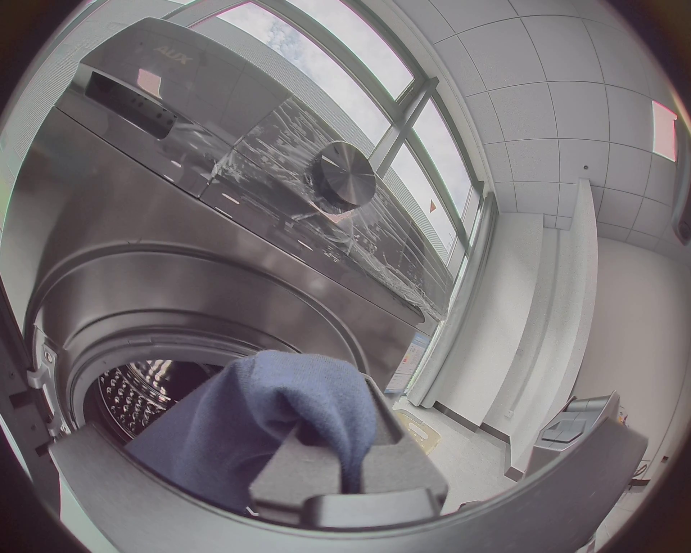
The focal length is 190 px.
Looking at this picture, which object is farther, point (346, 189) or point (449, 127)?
point (449, 127)

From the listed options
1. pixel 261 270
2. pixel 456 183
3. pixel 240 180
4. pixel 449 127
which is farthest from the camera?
pixel 456 183

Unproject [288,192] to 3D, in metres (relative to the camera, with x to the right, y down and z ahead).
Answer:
(-0.042, -0.061, 0.128)

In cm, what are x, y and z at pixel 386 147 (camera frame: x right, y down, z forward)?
(26.0, -81.6, 103.6)

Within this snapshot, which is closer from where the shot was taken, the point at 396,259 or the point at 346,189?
the point at 346,189

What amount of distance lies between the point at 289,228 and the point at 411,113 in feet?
5.09

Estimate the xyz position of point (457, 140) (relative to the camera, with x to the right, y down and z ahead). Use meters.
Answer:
(1.172, -1.412, 1.495)

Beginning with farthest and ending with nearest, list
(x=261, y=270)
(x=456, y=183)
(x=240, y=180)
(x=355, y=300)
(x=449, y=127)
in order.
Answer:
(x=456, y=183) > (x=449, y=127) > (x=355, y=300) > (x=261, y=270) > (x=240, y=180)

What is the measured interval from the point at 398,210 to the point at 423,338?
0.738 feet

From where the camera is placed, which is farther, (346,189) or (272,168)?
(346,189)

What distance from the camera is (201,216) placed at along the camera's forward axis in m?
0.10

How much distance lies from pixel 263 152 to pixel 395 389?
1.202 feet

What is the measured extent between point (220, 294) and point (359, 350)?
0.534ft

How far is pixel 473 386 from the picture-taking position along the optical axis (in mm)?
1638

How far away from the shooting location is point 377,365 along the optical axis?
0.792ft

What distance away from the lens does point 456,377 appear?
5.858 ft

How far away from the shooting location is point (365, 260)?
7.15 inches

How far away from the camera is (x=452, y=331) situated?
5.806 feet

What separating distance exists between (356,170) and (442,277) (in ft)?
0.76

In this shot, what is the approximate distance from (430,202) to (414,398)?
201.9 centimetres

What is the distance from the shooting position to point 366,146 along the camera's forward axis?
3.549 ft

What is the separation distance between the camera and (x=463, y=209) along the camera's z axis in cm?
199.3

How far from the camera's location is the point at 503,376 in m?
1.48
